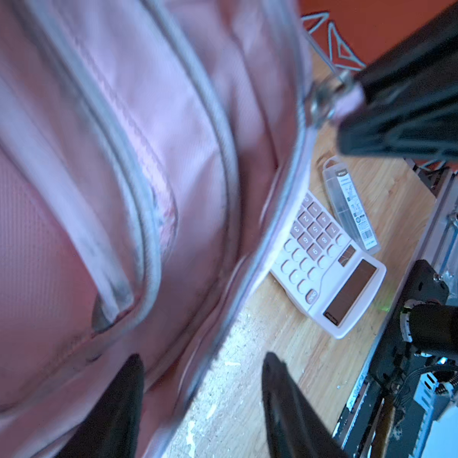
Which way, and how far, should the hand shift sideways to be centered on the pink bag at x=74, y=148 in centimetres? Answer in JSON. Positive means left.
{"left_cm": 3.7}
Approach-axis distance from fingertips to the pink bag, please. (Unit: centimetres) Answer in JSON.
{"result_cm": 1.6}
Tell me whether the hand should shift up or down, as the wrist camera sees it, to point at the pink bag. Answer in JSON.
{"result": "up"}
